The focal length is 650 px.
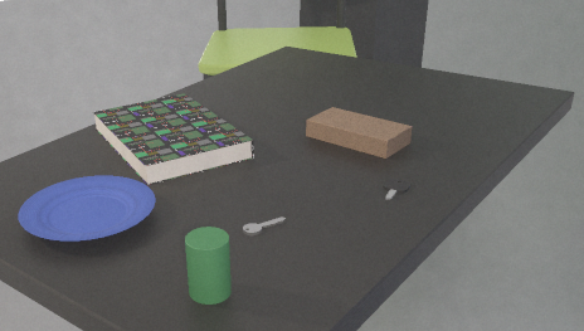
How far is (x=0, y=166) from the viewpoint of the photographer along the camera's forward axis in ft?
2.595

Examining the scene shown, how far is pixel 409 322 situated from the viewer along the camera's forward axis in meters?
1.518

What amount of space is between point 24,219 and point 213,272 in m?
0.242

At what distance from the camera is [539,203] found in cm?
205.2

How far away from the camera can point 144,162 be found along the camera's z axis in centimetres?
74.2

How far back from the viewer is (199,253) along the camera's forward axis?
1.714 feet

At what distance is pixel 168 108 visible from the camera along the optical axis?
2.971 ft

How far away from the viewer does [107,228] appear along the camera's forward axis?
0.646 meters

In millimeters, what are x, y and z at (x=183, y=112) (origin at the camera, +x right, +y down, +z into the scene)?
(-151, -74, 892)

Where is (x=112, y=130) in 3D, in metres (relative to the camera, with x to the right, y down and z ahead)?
(-0.236, -0.047, 0.834)

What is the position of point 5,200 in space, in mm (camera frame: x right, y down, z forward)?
(-328, 39, 709)

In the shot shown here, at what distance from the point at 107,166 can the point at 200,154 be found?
0.124 m

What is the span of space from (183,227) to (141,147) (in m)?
0.164

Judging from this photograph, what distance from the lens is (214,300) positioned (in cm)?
54.3

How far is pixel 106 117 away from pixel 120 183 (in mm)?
185

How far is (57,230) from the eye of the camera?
635mm

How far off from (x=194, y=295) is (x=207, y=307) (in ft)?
0.051

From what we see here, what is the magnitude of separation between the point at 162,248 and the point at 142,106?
1.141ft
